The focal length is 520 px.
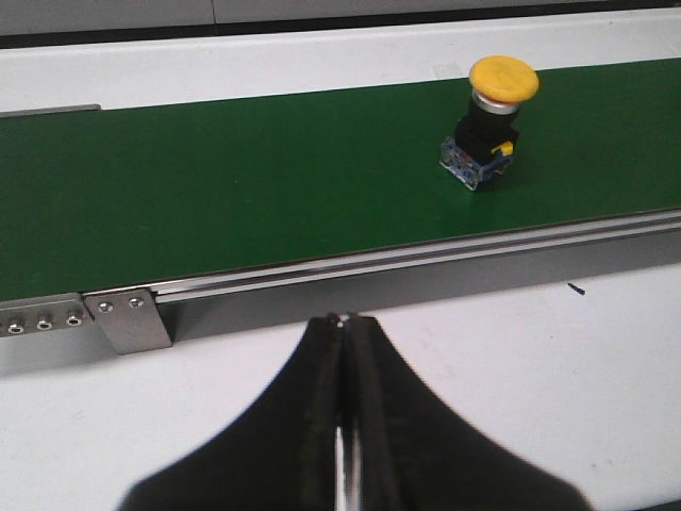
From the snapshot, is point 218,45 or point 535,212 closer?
point 535,212

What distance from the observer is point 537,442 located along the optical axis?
1.014 feet

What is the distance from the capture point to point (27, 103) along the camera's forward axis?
0.465 meters

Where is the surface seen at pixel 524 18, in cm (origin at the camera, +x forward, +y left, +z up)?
(59.4, -20.6, 24.1)

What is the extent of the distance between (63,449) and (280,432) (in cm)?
28.3

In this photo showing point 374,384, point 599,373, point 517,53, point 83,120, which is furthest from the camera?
point 517,53

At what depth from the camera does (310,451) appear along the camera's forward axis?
0.217 ft

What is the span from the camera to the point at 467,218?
1.049 feet

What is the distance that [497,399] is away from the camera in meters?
0.323

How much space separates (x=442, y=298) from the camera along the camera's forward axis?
1.201ft

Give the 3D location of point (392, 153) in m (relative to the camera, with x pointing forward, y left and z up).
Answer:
(0.353, -0.034, 0.053)

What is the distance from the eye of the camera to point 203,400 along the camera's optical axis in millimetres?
314

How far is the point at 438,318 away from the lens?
14.04 inches

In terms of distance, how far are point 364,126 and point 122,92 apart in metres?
0.249

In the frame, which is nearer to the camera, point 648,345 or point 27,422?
point 27,422

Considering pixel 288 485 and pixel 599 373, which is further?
pixel 599 373

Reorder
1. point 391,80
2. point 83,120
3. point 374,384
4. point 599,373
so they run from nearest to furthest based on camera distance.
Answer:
point 374,384
point 599,373
point 83,120
point 391,80

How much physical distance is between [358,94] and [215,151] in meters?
0.116

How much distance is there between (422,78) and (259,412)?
0.484 meters

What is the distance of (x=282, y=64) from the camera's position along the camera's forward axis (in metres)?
0.521

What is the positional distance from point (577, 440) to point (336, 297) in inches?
6.71

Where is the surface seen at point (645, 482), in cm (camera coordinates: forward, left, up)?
(29.8, -17.3, -14.2)

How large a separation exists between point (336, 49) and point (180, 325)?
0.333 meters
